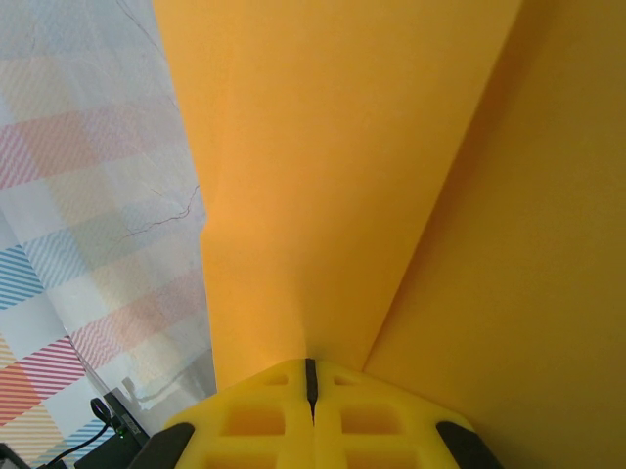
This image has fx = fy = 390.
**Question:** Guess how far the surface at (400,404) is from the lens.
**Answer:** 6.9 centimeters

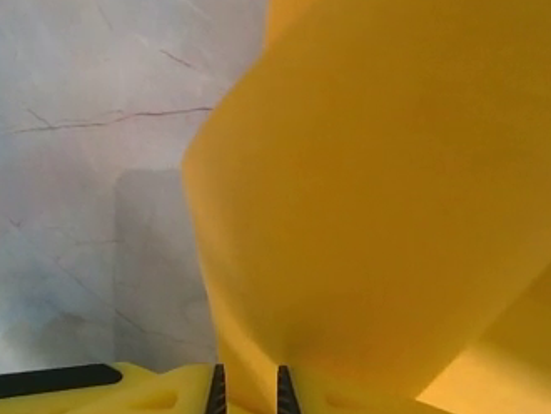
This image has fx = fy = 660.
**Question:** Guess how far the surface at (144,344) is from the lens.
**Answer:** 15.5 centimeters

